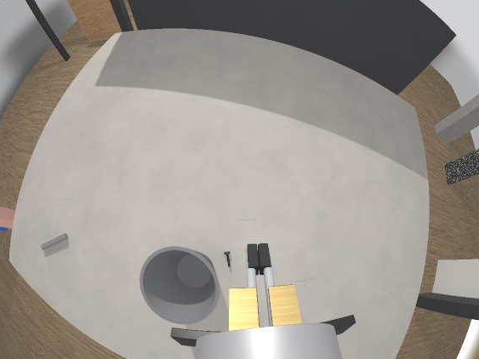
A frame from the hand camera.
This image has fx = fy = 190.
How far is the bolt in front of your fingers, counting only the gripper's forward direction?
38 millimetres.
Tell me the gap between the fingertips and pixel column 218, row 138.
158 millimetres.
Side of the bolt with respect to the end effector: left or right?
Left.
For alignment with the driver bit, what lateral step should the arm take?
296 millimetres left.
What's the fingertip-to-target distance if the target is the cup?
109 millimetres.
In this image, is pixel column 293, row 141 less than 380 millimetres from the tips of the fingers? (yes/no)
Yes.
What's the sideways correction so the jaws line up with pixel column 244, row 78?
3 millimetres left.
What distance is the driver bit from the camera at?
182 millimetres.
